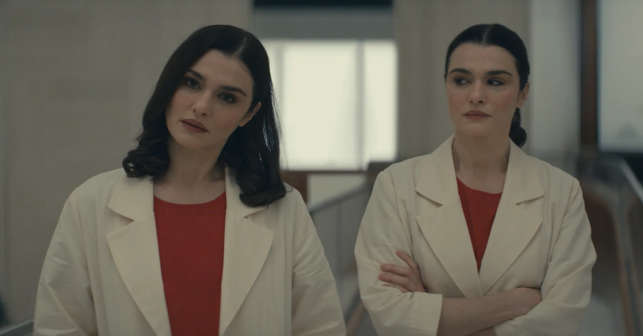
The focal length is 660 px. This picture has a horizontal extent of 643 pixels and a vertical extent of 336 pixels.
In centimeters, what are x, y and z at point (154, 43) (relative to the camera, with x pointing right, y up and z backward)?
(-119, 89, -466)

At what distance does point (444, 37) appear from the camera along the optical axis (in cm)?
416

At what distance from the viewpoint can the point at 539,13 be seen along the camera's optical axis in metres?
5.00

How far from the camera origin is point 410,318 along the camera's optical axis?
7.30ft

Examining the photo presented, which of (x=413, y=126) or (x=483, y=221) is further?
(x=413, y=126)

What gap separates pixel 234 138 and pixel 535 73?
344 centimetres

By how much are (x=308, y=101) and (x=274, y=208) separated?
833 centimetres

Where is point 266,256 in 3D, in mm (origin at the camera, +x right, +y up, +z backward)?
(-175, -284, -2098)

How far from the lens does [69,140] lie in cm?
439

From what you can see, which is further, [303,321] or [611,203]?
[611,203]

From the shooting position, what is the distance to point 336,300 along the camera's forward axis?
87.0 inches

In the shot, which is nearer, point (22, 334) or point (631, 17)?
point (22, 334)

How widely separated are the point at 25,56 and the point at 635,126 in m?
7.22

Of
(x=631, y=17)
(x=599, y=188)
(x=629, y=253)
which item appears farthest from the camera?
(x=631, y=17)

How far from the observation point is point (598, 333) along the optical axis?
3719 millimetres

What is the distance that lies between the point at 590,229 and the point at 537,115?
2587mm

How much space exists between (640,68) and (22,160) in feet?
23.0

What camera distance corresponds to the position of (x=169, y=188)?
6.95 ft

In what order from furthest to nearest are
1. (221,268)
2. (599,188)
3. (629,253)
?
(599,188) > (629,253) > (221,268)

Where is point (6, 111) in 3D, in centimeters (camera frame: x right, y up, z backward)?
(-202, 36, -421)

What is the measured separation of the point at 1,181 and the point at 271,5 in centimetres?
689

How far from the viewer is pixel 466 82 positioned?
2174 mm

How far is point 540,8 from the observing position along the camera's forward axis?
5043 mm
